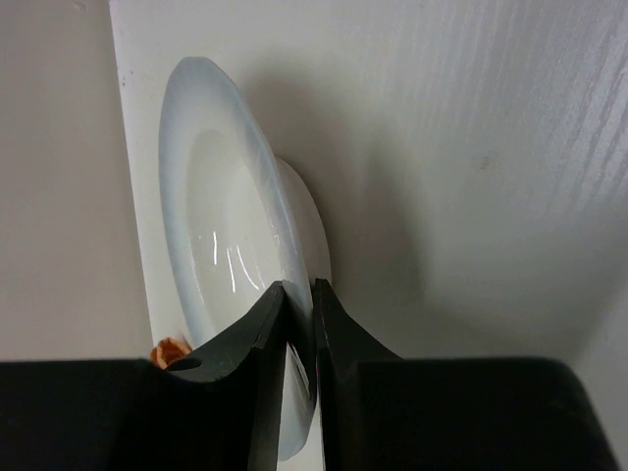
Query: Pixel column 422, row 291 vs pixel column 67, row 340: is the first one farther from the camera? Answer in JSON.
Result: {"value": false}
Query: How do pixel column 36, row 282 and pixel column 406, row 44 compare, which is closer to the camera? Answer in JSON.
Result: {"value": "pixel column 406, row 44"}
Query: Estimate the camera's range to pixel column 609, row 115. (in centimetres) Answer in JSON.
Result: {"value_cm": 8.6}
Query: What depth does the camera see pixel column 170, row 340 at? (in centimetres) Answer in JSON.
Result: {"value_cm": 41.4}
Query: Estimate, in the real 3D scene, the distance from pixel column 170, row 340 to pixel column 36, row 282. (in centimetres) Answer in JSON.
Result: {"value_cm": 21.8}
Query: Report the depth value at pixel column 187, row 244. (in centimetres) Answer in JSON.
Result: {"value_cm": 23.8}
